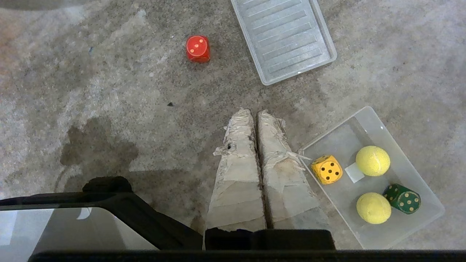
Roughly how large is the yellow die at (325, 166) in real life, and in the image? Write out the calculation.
True size ≈ 5.9 cm
Opposite edges: (319, 157), (335, 181)
Apparent size = √((335 - 319)² + (181 - 157)²) = 29 px
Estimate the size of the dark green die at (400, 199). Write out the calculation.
True size ≈ 4.9 cm
Opposite edges: (396, 208), (407, 188)
Apparent size = √((407 - 396)² + (208 - 188)²) = 23 px
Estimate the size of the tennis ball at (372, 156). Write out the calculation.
True size ≈ 6.5 cm
Opposite edges: (372, 145), (372, 176)
Apparent size = 176 - 145 = 31 px
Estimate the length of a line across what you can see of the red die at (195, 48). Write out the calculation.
True size ≈ 5.1 cm
Opposite edges: (186, 48), (209, 48)
Apparent size = 209 - 186 = 23 px
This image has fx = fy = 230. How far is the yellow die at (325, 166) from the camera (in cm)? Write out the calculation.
Distance = focal length · true size / apparent size = 230 · 5.9 / 29 = 46.8 cm
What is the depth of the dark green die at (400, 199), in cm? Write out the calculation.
Distance = focal length · true size / apparent size = 230 · 4.9 / 23 = 49.0 cm
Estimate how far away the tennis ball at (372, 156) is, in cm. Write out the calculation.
Distance = focal length · true size / apparent size = 230 · 6.5 / 31 = 48.2 cm
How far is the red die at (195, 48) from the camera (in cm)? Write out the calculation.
Distance = focal length · true size / apparent size = 230 · 5.1 / 23 = 51.0 cm
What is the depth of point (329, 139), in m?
0.549
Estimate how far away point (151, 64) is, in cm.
57.9
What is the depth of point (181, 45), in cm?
57.3
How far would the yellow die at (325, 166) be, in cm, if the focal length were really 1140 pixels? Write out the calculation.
Distance = focal length · true size / apparent size = 1140 · 5.9 / 29 = 231.9 cm
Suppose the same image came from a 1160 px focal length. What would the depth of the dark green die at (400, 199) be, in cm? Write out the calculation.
Distance = focal length · true size / apparent size = 1160 · 4.9 / 23 = 247.1 cm
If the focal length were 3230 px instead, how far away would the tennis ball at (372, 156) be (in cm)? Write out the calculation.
Distance = focal length · true size / apparent size = 3230 · 6.5 / 31 = 677.3 cm
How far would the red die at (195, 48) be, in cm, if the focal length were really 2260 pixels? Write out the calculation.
Distance = focal length · true size / apparent size = 2260 · 5.1 / 23 = 501.1 cm
